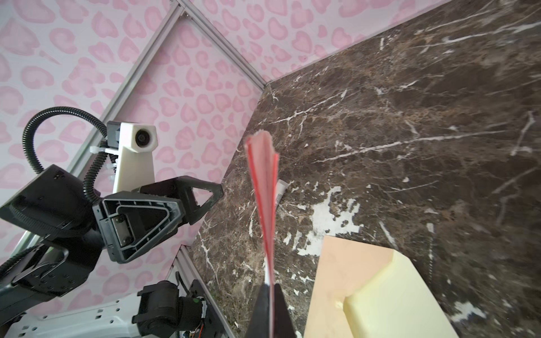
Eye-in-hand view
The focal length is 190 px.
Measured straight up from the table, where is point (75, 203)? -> roughly 322 mm
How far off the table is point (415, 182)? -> roughly 0 mm
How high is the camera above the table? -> roughly 306 mm
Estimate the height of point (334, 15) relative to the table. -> roughly 70 mm
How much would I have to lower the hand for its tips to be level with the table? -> roughly 231 mm
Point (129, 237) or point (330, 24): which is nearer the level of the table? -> point (330, 24)
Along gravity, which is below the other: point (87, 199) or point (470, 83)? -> point (470, 83)
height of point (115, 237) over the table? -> roughly 278 mm
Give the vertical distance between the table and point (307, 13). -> roughly 112 mm
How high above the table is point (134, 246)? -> roughly 262 mm
